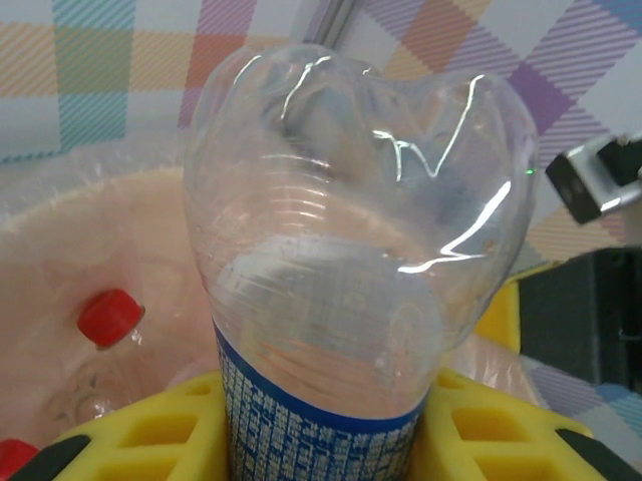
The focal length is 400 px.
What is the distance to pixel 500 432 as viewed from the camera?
2.71 inches

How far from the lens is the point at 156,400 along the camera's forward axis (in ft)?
0.24

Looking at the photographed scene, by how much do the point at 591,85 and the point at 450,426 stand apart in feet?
1.90

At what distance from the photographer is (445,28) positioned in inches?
22.91

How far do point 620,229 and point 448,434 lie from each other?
0.59m

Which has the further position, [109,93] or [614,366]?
[109,93]

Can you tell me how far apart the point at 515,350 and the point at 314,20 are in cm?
65.4

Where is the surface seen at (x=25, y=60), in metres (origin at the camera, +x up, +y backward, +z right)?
(0.201, -0.432, -0.321)

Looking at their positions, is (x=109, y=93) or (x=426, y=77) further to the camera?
(x=426, y=77)

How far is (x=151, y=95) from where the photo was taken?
0.57 metres

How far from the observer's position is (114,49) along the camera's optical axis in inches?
19.14

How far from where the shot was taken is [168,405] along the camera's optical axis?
0.07 metres

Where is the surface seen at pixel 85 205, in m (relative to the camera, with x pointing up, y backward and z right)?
(0.015, -0.165, -0.097)

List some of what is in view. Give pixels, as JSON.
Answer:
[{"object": "blue-labelled bottle", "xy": [319, 426]}]

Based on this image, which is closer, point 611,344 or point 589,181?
point 611,344

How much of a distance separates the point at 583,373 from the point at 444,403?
0.14m

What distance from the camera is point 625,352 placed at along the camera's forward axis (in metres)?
0.17

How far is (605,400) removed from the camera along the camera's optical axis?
0.58 m
